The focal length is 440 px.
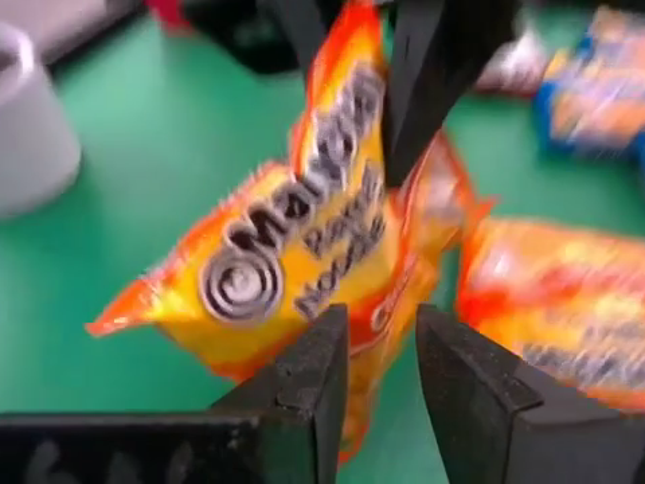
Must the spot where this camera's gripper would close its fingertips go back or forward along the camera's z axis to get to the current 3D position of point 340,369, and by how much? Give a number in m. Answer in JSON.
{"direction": "back", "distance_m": 0.027}

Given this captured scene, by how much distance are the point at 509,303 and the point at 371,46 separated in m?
0.137

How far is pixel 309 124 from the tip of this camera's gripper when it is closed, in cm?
5.9

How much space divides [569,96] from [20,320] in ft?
1.311

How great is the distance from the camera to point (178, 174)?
30.8 centimetres

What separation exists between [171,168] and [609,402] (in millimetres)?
289

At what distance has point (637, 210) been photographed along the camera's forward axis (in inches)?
11.60

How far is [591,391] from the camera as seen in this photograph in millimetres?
176

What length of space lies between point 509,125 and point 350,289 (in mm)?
298

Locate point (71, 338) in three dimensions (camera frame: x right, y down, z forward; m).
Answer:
(-0.125, 0.048, 0.222)

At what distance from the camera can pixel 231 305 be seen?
0.112m

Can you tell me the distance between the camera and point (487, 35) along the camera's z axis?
0.502 feet

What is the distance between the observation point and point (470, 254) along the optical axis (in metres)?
0.233

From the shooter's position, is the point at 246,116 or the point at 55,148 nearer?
the point at 55,148

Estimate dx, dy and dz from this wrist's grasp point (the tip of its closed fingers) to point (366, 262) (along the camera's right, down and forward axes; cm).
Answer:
(-0.3, -1.4, 2.0)

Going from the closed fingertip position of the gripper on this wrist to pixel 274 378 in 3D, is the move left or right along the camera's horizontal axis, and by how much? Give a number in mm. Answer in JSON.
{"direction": "left", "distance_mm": 23}

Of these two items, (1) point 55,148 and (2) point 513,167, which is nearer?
(1) point 55,148

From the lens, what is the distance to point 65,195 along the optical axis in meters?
0.291

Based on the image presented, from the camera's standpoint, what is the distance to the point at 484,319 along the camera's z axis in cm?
20.4

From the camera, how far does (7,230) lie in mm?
270

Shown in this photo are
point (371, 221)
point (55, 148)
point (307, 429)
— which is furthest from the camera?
point (55, 148)

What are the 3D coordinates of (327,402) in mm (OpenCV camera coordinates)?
(1, 25, 67)

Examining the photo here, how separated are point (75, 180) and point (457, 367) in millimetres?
302

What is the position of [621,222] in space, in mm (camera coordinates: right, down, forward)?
(205, -13, 286)

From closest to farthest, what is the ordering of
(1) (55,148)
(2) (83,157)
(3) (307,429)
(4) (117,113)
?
(3) (307,429) → (1) (55,148) → (2) (83,157) → (4) (117,113)

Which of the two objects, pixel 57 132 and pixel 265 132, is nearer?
pixel 57 132

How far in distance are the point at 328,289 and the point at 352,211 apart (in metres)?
0.023
